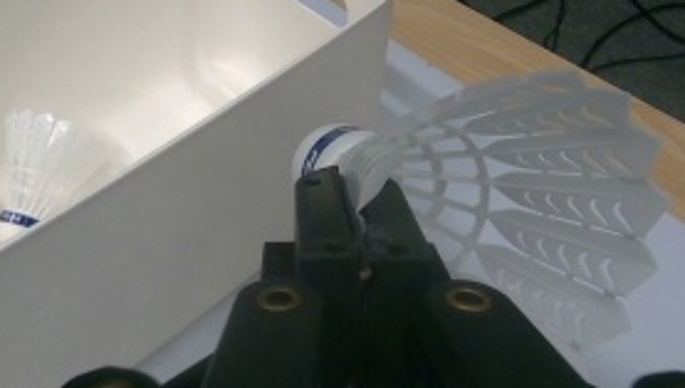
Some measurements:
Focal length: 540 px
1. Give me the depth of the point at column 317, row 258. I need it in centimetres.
The camera is 8.0 centimetres from the point at column 317, row 258.
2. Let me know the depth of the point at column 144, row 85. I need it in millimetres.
It's roughly 369 millimetres from the lens.
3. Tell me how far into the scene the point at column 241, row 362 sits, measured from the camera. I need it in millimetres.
I'd say 61 millimetres.
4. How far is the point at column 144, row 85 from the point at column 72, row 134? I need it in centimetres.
roughly 8.7 centimetres
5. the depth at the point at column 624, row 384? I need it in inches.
10.9 inches, roughly.
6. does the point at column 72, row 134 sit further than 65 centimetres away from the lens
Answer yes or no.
No.
